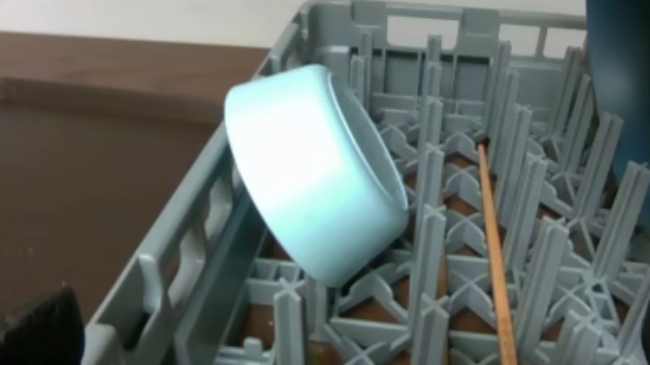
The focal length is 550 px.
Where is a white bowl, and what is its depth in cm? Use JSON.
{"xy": [322, 179], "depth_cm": 23.8}
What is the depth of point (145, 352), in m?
0.20
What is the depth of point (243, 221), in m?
0.29
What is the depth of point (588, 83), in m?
0.37
